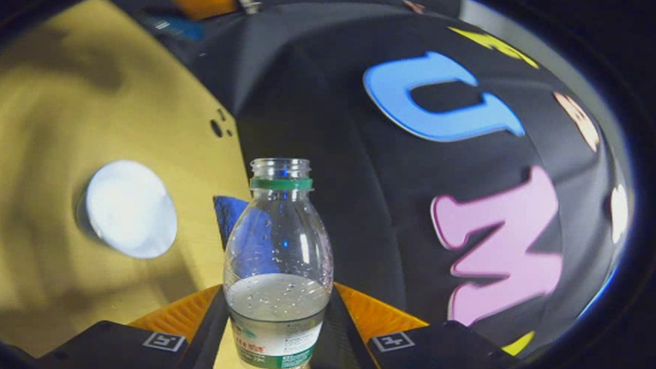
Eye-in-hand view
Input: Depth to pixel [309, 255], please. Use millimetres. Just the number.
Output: 111
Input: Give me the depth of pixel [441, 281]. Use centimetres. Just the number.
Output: 47.4
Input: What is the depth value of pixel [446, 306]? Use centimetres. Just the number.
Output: 44.7
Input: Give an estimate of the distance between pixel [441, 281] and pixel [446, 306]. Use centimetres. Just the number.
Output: 6.8
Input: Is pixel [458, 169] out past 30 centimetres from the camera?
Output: yes
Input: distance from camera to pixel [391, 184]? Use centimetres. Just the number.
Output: 61.6
